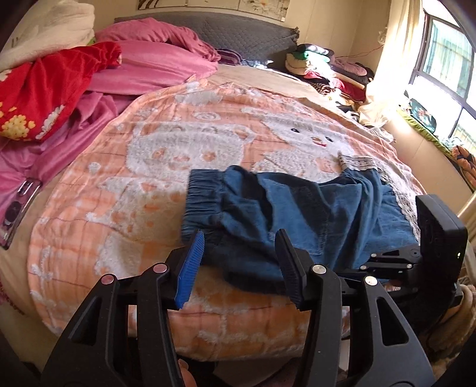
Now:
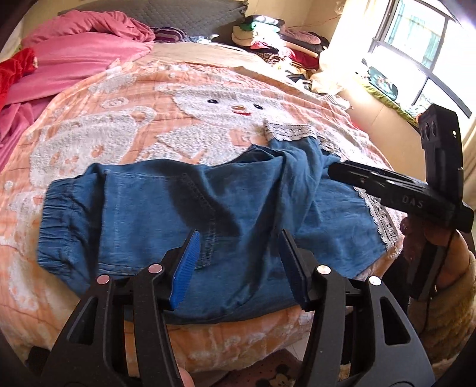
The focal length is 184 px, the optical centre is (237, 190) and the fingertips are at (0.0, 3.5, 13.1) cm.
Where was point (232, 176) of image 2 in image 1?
[337, 192]
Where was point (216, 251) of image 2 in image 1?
[327, 245]
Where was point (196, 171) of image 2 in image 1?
[314, 186]
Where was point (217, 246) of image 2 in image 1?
[328, 241]
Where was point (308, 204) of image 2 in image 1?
[374, 219]
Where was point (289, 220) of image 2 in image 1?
[366, 228]
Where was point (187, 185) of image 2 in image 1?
[307, 195]
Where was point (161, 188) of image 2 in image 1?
[290, 194]
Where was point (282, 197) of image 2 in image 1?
[363, 211]
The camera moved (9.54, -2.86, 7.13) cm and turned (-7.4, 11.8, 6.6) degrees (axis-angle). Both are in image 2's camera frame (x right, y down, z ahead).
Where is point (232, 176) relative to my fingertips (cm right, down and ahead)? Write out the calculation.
Match in image 1: (337, 192)
Lens distortion: too large to triangulate
Depth ≈ 18.6 cm
Right of the camera = (x - centre x) * depth / focal length = (232 - 237) * 18.6 / 184 = -0.5 cm
Down from the camera = (y - centre y) * depth / focal length = (176 - 190) * 18.6 / 184 = -1.4 cm
Offset = (right, down, depth) - fingertips = (-0.5, -1.4, 18.6) - (0.0, 3.5, 13.1) = (-0.5, -4.9, 5.5) cm
Between the fingers? no
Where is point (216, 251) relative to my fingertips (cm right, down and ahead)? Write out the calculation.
Match in image 1: (327, 245)
Lens distortion: too large to triangulate
Depth ≈ 16.4 cm
Right of the camera ≈ -2.0 cm
Down from the camera ≈ 5.8 cm
Offset = (right, down, depth) - fingertips = (-2.0, 5.8, 16.4) - (0.0, 3.5, 13.1) = (-2.0, 2.3, 3.3) cm
Between the fingers? no
